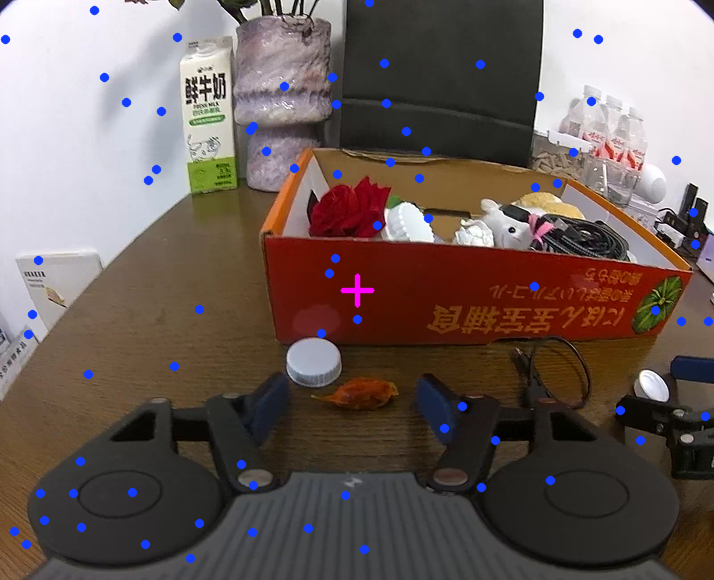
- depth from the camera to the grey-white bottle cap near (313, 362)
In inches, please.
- about 6.7 in
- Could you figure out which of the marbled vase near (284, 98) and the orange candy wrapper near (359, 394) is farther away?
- the marbled vase
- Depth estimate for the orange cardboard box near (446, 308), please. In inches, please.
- about 6.9 in
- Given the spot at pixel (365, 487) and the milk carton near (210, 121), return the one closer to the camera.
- the spot at pixel (365, 487)
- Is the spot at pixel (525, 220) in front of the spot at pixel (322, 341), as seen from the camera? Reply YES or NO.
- NO
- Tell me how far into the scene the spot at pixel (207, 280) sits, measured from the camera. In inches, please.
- about 9.9 in
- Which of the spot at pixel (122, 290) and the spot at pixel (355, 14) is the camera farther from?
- the spot at pixel (355, 14)
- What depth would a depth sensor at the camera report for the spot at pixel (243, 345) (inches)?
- about 7.6 in
